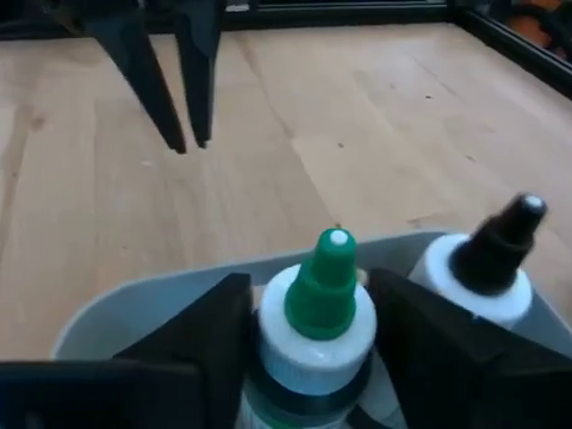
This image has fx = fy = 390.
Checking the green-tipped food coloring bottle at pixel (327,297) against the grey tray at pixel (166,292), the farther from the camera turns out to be the grey tray.
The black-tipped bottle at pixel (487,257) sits 0.090 m from the camera.
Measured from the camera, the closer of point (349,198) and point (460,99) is point (349,198).
